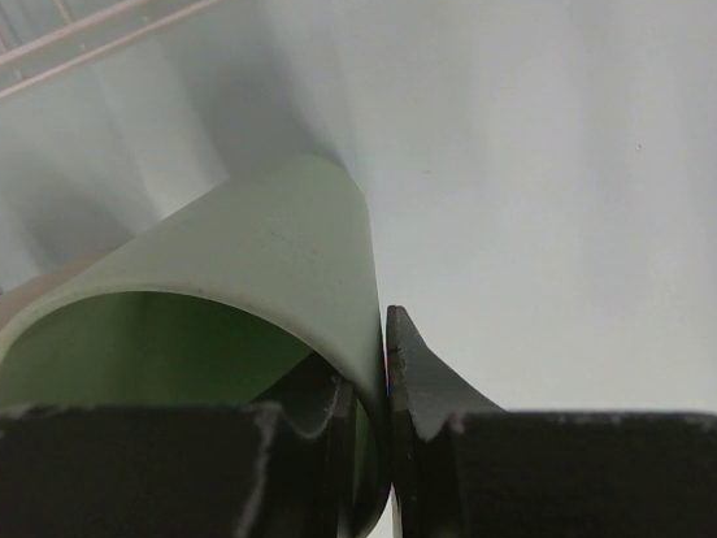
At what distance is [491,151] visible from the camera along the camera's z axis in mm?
215

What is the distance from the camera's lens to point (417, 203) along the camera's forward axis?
22.9cm

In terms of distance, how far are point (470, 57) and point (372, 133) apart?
5.0 centimetres

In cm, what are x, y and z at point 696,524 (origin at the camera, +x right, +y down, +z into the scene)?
(2.0, 1.5, 2.9)

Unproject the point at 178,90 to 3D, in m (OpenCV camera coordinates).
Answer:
(-0.077, -0.077, 0.218)

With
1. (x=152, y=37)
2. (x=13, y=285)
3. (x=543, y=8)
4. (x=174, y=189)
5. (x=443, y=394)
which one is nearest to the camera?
(x=443, y=394)

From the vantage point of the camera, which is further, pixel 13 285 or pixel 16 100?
pixel 13 285

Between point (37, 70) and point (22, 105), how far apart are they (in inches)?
0.73

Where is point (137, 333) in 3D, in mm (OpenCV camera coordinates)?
(-60, 17, 140)

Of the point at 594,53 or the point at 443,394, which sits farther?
the point at 594,53

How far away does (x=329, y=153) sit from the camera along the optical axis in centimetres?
22.3

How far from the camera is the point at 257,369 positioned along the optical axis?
0.155 meters

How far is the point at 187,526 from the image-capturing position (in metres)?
0.031

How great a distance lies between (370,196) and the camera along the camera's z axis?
230mm

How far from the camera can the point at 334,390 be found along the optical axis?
86 mm

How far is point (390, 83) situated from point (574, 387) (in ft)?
0.601

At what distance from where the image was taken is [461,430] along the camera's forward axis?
0.109 feet

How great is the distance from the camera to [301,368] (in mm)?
97

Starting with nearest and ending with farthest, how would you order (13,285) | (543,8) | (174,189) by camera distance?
(543,8) → (174,189) → (13,285)

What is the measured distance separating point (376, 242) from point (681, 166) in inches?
5.39

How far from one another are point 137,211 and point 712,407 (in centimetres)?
31.4

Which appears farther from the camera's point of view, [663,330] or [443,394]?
[663,330]

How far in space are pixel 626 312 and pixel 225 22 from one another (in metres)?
0.224
